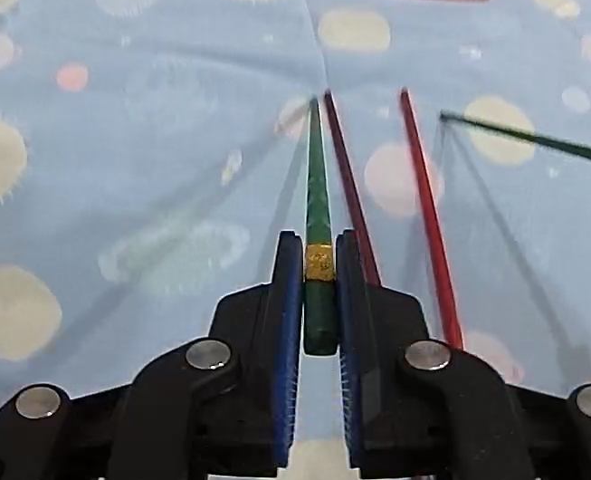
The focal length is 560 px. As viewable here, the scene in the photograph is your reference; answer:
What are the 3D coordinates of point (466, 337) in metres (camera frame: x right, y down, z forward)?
(0.085, 0.052, 0.272)

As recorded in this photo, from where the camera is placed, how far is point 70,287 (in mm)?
255

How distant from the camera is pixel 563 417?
0.226ft

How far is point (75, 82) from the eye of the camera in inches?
12.08

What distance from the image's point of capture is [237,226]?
0.930ft

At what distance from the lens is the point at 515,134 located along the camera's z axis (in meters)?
0.336

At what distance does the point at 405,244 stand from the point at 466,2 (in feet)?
0.731

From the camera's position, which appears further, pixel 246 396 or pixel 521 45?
pixel 521 45

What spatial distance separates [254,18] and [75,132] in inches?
5.69

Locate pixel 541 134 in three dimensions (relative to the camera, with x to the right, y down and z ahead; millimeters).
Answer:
(163, -64, 339)

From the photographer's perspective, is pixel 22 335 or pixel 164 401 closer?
pixel 164 401

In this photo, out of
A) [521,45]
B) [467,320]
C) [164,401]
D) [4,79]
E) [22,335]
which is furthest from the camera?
[521,45]

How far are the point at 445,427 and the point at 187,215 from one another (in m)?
0.229

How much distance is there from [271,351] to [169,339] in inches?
7.06

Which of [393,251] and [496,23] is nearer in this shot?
[393,251]

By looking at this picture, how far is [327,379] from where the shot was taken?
0.841 feet

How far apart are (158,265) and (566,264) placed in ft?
0.733

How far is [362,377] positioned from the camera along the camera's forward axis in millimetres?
80

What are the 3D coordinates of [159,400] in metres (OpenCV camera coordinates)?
(-0.018, 0.022, 0.072)

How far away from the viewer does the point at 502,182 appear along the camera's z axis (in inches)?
12.51

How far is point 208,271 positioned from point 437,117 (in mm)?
171

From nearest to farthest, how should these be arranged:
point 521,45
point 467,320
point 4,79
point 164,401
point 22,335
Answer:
point 164,401
point 22,335
point 467,320
point 4,79
point 521,45

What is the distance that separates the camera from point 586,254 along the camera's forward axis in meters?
0.302
